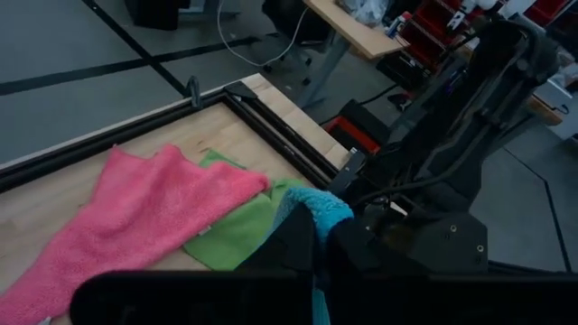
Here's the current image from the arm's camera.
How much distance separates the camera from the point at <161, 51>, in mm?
2001 mm.
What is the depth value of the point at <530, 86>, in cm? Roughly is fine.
32 cm.
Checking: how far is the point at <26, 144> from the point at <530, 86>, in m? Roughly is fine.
1.65 m.
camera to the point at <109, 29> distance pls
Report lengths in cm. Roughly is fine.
190 cm.
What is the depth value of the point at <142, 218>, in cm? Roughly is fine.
41 cm.
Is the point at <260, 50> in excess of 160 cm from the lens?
Yes.
